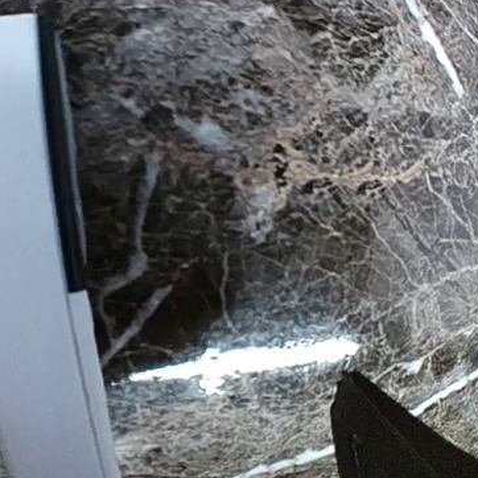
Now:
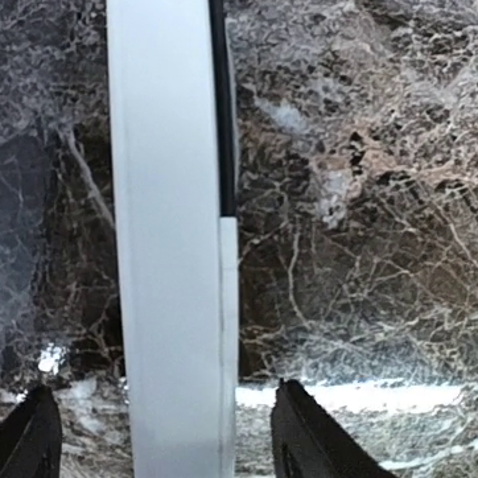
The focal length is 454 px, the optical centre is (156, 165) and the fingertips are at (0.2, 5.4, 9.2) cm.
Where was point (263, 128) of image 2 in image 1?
[184, 148]
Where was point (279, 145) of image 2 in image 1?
[202, 165]
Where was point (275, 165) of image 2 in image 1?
[199, 186]
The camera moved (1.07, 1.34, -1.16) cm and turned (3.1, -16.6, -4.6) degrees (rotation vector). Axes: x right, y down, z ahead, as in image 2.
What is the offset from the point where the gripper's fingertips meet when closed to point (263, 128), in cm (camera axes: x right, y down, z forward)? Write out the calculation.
In image 1: (184, 148)
Lens distortion: small
With the camera's turn undone = (184, 148) rotated by (-3.1, 16.6, 4.6) degrees = (323, 180)
Parallax in x = 323 - 263 = 60 px
Pixels from centre = 323 - 156 = 167 px
Depth = (focal length × move right - pixels from centre × move ahead) / parallax = (454 × 1.07 - 167 × (-1.16)) / 60 = (485.78 - (-193.72)) / 60 = 679.5 / 60 = 11.3 cm
Right of the camera = (x - centre x) × depth / focal length = (263 - 156) × 11.3 / 454 = 2.7 cm
Down from the camera = (y - centre y) × depth / focal length = (128 - 165) × 11.3 / 454 = -0.9 cm
Offset = (right, down, depth) - fingertips = (2.7, -0.9, 11.3) - (0.2, 5.4, 9.2) = (2.5, -6.3, 2.1) cm
Between the fingers? no
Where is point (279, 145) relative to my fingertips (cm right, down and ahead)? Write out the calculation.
In image 1: (202, 165)
Lens distortion: small
With the camera's turn undone = (202, 165) rotated by (-3.1, 16.6, 4.6) degrees = (342, 200)
Parallax in x = 342 - 279 = 63 px
Pixels from centre = 342 - 156 = 186 px
Depth = (focal length × move right - pixels from centre × move ahead) / parallax = (454 × 1.07 - 186 × (-1.16)) / 63 = (485.78 - (-215.76)) / 63 = 701.54 / 63 = 11.1 cm
Right of the camera = (x - centre x) × depth / focal length = (279 - 156) × 11.1 / 454 = 3.0 cm
Down from the camera = (y - centre y) × depth / focal length = (145 - 165) × 11.1 / 454 = -0.5 cm
Offset = (right, down, depth) - fingertips = (3.0, -0.5, 11.1) - (0.2, 5.4, 9.2) = (2.8, -5.9, 1.9) cm
Between the fingers? no
